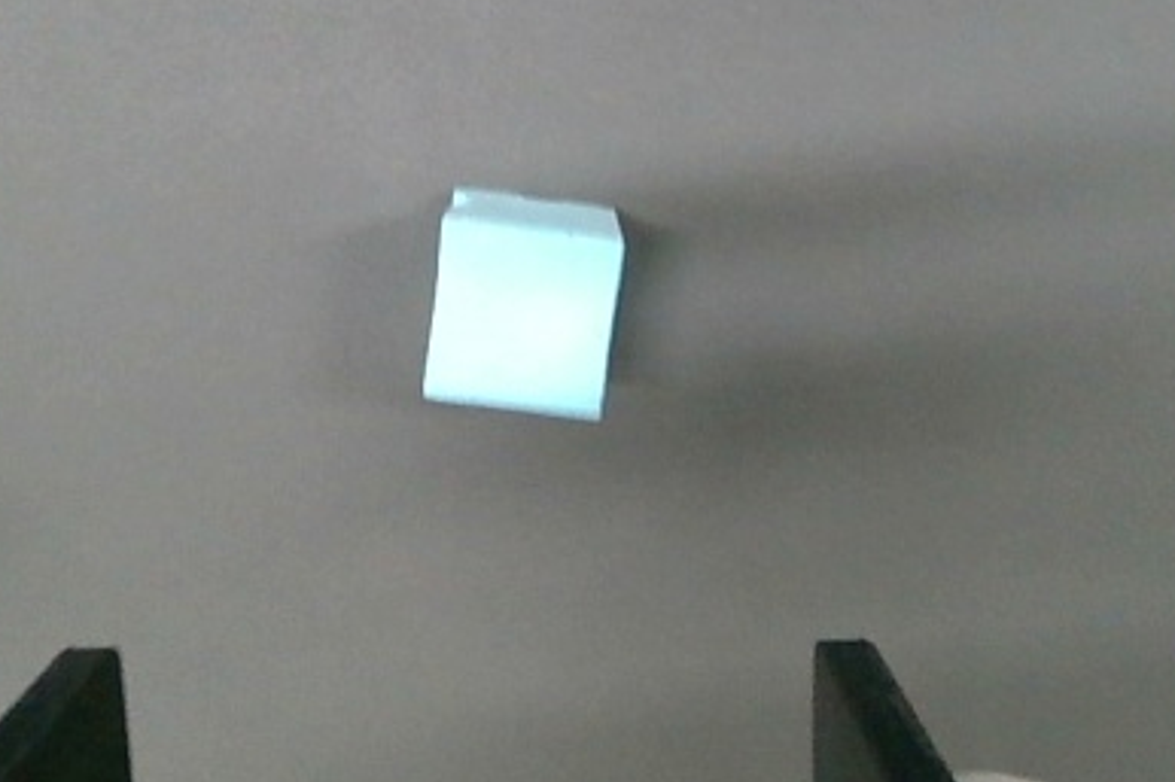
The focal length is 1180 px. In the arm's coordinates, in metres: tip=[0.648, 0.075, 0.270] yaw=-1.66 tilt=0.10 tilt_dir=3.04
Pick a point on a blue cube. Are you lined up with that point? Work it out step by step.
Blue cube: at (531, 308)
Spot straight below the gripper: (515, 352)
Offset right in the picture ≈ 0.006 m
Offset up in the picture ≈ 0.015 m
Picture right, in the arm's axes = (cos(yaw), sin(yaw)) = (cos(-1.66), sin(-1.66)) = (-0.089, -0.996)
Picture up, in the arm's axes = (-sin(yaw), cos(yaw)) = (0.996, -0.089)
Move = offset right * picture right + offset up * picture up = 0.006 * (-0.089, -0.996) + 0.015 * (0.996, -0.089) = (0.014, -0.007) m
Target = tip + move = (0.648, 0.075) + (0.014, -0.007) = (0.662, 0.068) m
Distance to move = sqrt(0.014^2 + (-0.007)^2) = 0.016 m
Lined up (within 0.02 m)? 0.016 < 0.02, so yes
